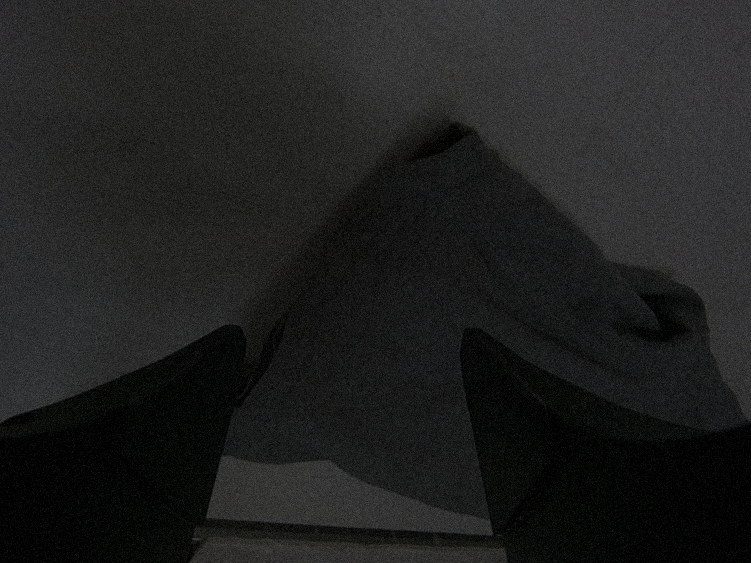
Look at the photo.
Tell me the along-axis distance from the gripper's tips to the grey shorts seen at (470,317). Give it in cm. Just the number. 5.7
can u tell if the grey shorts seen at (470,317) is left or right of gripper right
